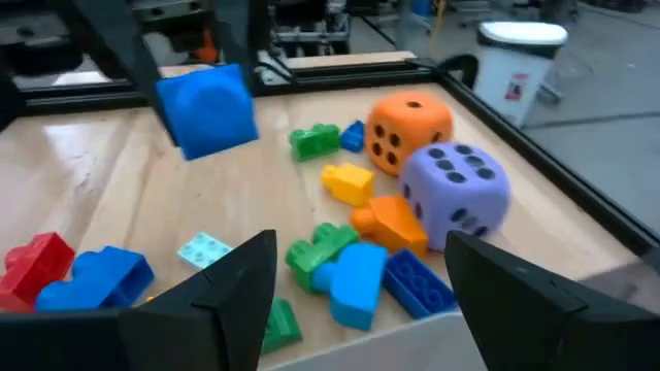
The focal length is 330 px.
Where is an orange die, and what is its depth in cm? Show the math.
Position in the image: (408, 122)
Endpoints: (367, 152), (441, 102)
Apparent size = √((441 − 367)² + (152 − 102)²) = 89 px
Real size ≈ 10.7 cm
Distance = focal length × real size / apparent size = 330 × 10.7 / 89 = 39.7 cm
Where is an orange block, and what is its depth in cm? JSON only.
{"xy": [384, 221], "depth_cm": 31.6}
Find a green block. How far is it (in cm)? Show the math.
Position in the image: (315, 142)
Endpoints: (292, 147), (338, 134)
Apparent size = √((338 − 292)² + (147 − 134)²) = 48 px
Real size ≈ 6.5 cm
Distance = focal length × real size / apparent size = 330 × 6.5 / 48 = 44.7 cm
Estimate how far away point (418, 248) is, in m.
0.304
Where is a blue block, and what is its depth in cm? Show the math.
Position in the image: (204, 96)
Endpoints: (170, 122), (251, 95)
Apparent size = √((251 − 170)² + (122 − 95)²) = 85 px
Real size ≈ 2.8 cm
Distance = focal length × real size / apparent size = 330 × 2.8 / 85 = 10.9 cm
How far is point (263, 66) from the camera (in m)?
0.587
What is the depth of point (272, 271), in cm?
9.8
